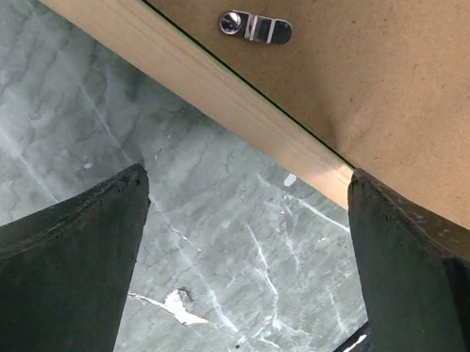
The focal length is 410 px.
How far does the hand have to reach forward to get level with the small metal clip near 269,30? Looking down the gripper's axis, the fingertips are behind the small metal clip near 269,30 by 21 millimetres.
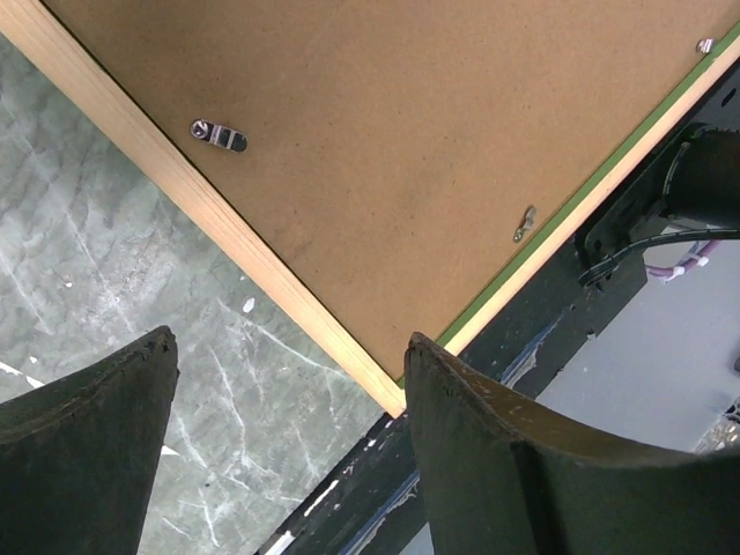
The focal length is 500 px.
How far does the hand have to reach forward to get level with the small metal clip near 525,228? Looking down the gripper's axis, the fingertips are behind the small metal clip near 525,228 by 135 millimetres.
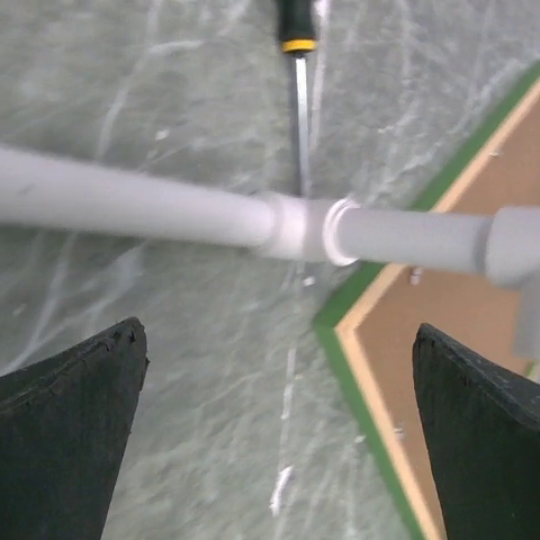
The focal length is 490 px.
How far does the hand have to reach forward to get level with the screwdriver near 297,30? Looking down the gripper's axis, the fingertips are behind the screwdriver near 297,30 by 174 millimetres.
